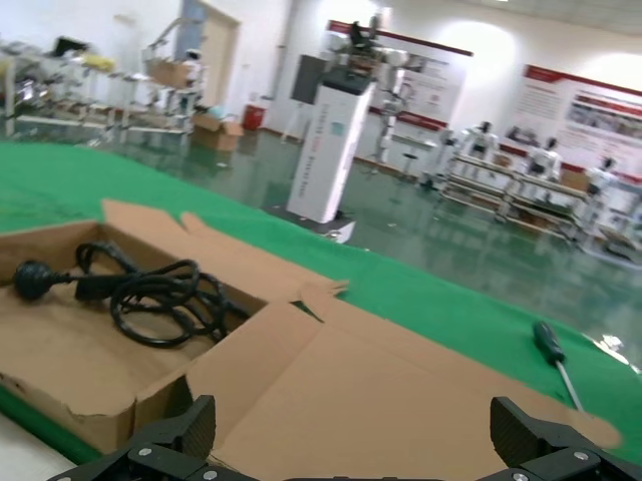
checking depth order, the spot at pixel <74, 116> or the spot at pixel <281, 118> nearer the camera?
Answer:
The spot at pixel <74, 116>
What distance separates the spot at pixel <330, 209> from the camera?
Answer:
Around 2.61 m
nearer the camera? the spot at pixel <50, 115> or the spot at pixel <621, 374>
Answer:
The spot at pixel <621, 374>
Depth-wise, which is further back, the spot at pixel <628, 212> or the spot at pixel <364, 460>?
Answer:
The spot at pixel <628, 212>
